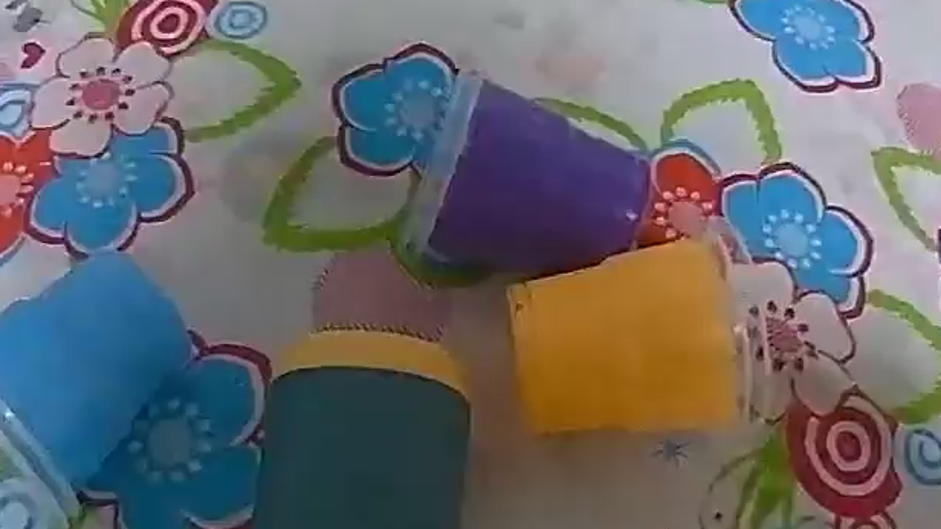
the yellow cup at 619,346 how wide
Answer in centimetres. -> 7.6
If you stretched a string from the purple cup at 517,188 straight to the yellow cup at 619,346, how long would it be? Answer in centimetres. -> 6.9
